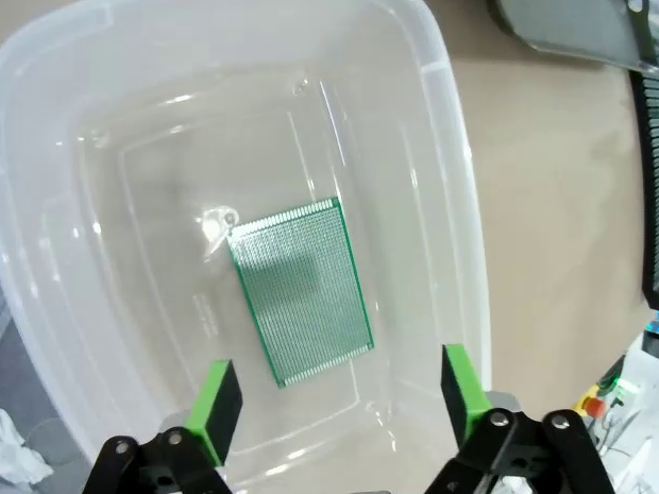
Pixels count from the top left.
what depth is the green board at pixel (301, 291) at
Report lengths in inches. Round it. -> 11 in.
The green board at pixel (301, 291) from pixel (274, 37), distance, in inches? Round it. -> 7 in.
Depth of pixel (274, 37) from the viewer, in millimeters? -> 235 mm.
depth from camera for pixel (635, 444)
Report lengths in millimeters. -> 941 mm.
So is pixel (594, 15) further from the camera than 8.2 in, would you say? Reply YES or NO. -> YES.
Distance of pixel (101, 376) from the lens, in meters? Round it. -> 0.22 m.
